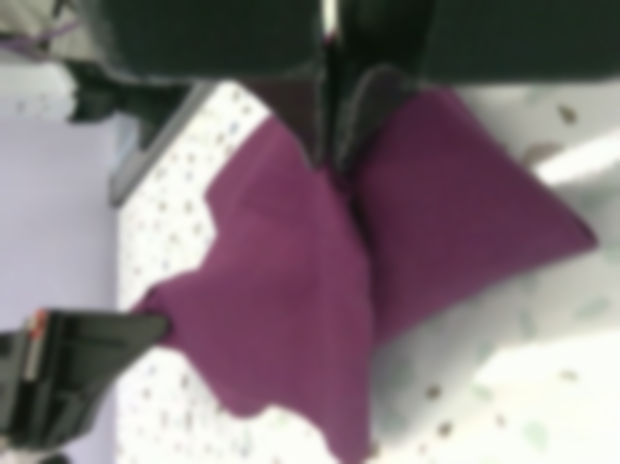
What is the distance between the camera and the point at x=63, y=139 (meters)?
0.805m
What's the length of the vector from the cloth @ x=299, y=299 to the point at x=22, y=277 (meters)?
0.655m
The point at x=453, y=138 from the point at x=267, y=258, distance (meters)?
0.134m
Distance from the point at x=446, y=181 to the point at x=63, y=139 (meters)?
0.871m
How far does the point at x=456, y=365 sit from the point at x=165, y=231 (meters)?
0.471m
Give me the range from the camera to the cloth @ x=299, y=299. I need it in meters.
0.241m
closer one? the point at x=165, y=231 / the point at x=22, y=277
The point at x=165, y=231
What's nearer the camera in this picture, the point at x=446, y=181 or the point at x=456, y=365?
The point at x=446, y=181
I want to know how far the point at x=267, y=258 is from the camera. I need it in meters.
0.249m
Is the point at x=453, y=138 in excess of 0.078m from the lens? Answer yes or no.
Yes
